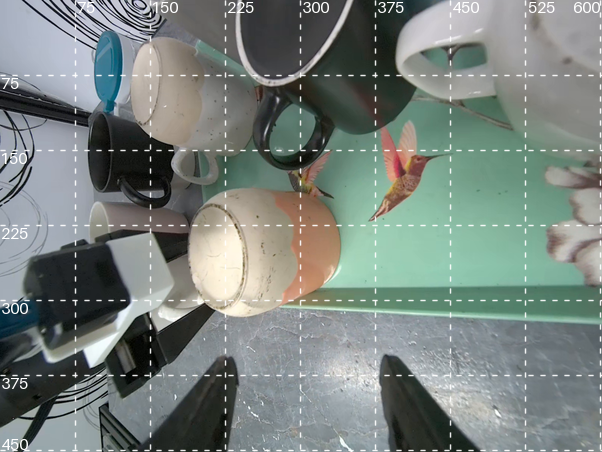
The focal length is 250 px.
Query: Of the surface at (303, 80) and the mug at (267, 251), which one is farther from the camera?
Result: the mug at (267, 251)
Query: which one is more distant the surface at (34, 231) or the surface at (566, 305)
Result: the surface at (34, 231)
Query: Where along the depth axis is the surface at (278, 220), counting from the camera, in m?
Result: 0.171 m
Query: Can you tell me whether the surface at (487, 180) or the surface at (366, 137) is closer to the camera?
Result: the surface at (487, 180)
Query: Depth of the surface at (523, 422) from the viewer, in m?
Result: 0.149 m
